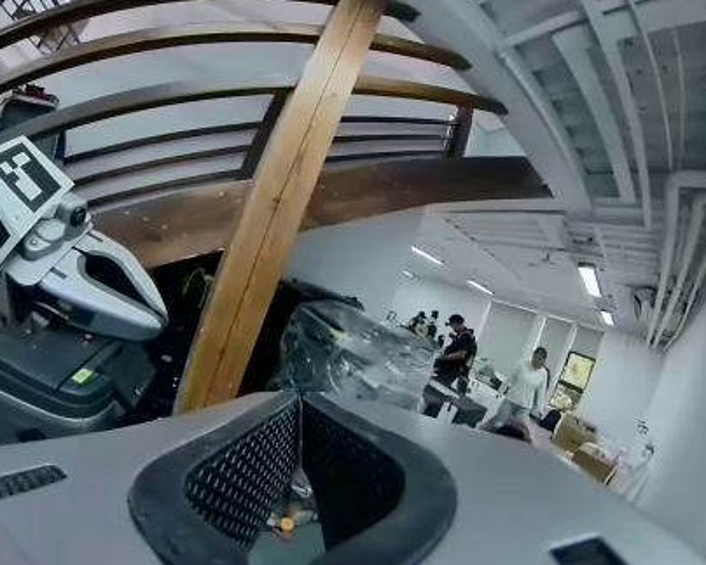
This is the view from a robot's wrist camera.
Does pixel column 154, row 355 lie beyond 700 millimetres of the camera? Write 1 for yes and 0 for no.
1
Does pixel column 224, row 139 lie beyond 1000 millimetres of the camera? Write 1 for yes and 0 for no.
1
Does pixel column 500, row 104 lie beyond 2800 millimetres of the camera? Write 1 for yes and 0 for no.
0
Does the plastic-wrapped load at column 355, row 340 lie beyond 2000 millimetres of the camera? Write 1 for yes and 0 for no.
0
